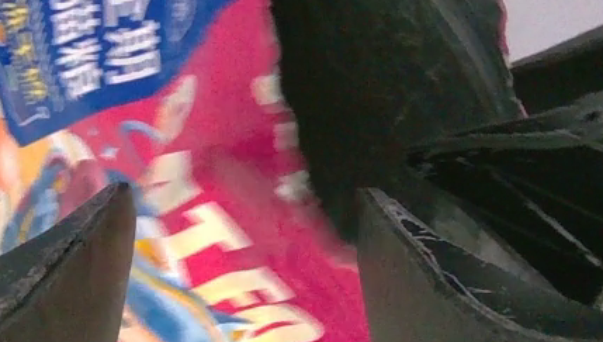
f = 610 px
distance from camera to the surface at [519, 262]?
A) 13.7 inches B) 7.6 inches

B) 7.6 inches

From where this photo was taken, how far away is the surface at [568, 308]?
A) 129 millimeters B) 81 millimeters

B) 81 millimeters

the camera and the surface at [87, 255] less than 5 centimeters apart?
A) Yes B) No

B) No

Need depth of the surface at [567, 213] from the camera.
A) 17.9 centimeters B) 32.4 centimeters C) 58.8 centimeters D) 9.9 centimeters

A) 17.9 centimeters

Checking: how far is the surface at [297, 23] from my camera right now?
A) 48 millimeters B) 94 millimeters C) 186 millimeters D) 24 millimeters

C) 186 millimeters

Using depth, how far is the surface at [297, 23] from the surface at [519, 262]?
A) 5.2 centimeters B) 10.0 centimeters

B) 10.0 centimeters

